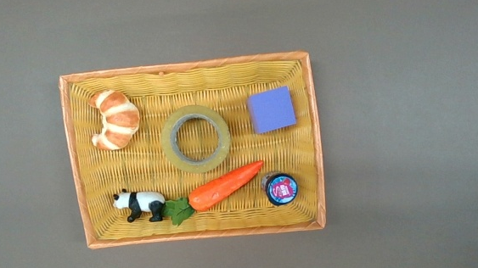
Along a one-metre shelf, which could you line up fewer of, end to end: the yellow tray at (219, 85) or the tape?
1: the yellow tray
2: the tape
Answer: 1: the yellow tray
Comparing the yellow tray at (219, 85) with the tape, is it an error to call the yellow tray at (219, 85) the larger one?
1: no
2: yes
Answer: 1: no
